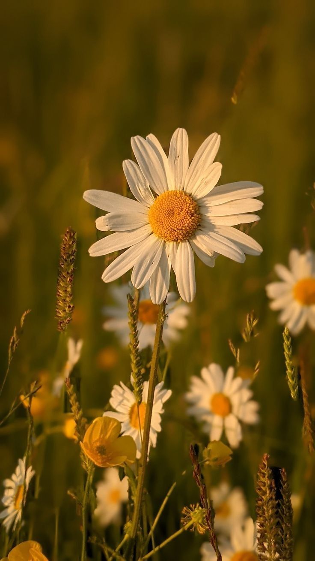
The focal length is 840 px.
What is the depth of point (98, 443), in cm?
24.2
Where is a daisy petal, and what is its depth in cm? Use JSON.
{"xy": [119, 241], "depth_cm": 24.2}
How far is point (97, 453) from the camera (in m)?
0.24
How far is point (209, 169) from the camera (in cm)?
24.3
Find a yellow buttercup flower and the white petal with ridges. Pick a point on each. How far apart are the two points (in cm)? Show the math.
Yellow buttercup flower: at (108, 444), depth ≈ 24.4 cm
White petal with ridges: at (179, 157), depth ≈ 24.7 cm
Difference in the image plane ≈ 8.6 cm
Depth difference = 24.7 - 24.4 = 0.3 cm
Straight-line distance = √(difference in the image plane² + depth difference²) = √(8.6² + 0.3²) = 8.6 cm
